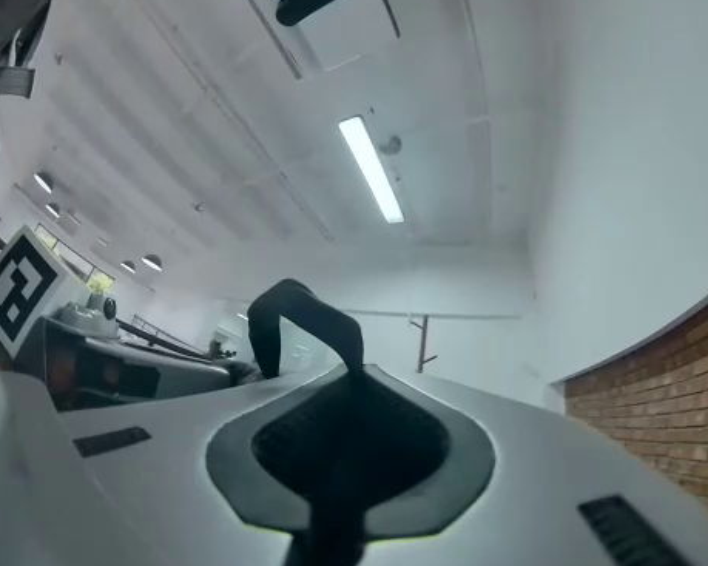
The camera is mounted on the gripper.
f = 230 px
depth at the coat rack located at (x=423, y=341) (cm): 144
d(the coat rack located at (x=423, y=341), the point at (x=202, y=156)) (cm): 389
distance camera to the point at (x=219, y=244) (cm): 554
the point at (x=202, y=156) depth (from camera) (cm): 293
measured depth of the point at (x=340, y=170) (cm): 265
